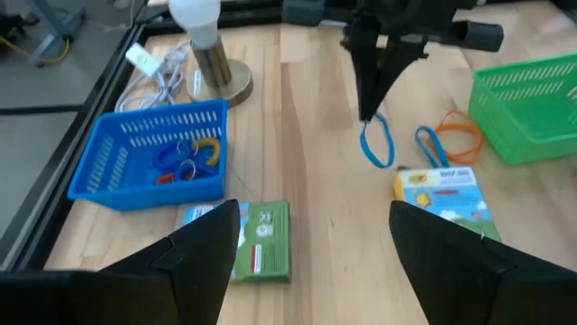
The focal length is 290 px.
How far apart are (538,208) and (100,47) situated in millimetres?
2605

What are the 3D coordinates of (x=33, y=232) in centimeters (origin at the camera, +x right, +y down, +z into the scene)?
(-27.2, 7.1, 30.5)

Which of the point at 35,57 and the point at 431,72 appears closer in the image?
the point at 431,72

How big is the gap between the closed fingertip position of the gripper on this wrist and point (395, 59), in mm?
191

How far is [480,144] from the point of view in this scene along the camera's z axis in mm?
341

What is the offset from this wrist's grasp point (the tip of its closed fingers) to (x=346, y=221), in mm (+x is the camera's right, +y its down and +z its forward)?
(47, 39, 191)

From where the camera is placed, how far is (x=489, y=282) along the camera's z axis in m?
0.061

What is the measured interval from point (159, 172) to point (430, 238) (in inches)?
13.26

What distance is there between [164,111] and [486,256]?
1.135ft

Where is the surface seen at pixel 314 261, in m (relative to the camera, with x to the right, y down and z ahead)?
(0.022, 0.092, 0.280)

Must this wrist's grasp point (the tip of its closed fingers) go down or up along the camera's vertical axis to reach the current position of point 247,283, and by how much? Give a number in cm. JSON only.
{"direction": "down", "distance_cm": 9.1}

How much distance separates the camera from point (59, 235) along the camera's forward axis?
31.9 centimetres

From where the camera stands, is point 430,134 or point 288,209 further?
point 430,134

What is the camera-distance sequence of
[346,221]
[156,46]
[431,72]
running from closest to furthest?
[346,221], [431,72], [156,46]

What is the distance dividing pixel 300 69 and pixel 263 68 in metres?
0.059

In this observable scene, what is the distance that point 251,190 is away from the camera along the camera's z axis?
0.332m

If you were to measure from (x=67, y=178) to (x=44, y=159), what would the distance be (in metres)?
1.571

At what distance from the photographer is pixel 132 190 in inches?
10.80

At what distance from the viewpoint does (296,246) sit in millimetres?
290

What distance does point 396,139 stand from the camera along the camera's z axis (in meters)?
0.356

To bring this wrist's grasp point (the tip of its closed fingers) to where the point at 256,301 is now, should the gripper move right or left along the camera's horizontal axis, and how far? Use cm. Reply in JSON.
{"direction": "left", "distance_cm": 4.1}

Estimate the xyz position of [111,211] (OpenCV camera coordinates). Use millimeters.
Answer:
(-205, 53, 331)

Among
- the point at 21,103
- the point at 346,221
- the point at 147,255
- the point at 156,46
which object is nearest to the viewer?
the point at 147,255

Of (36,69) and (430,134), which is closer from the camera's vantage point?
(430,134)

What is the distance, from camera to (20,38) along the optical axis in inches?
87.87

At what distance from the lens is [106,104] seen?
1.364 ft

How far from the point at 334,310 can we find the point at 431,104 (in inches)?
11.32
